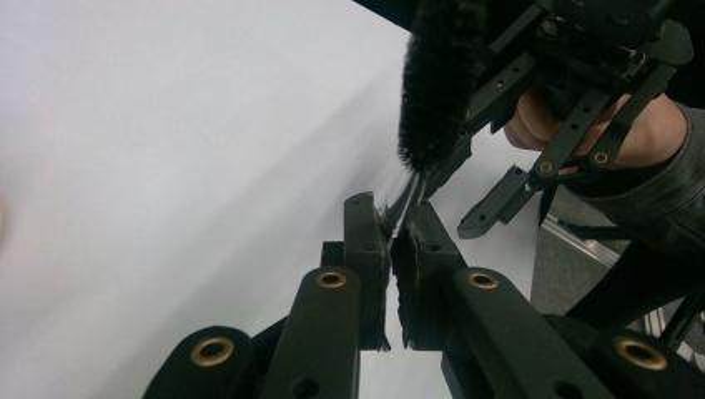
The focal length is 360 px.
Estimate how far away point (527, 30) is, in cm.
19.3
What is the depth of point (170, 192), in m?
0.23
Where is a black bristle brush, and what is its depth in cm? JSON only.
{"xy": [446, 57], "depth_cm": 6.3}
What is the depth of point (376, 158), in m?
0.32
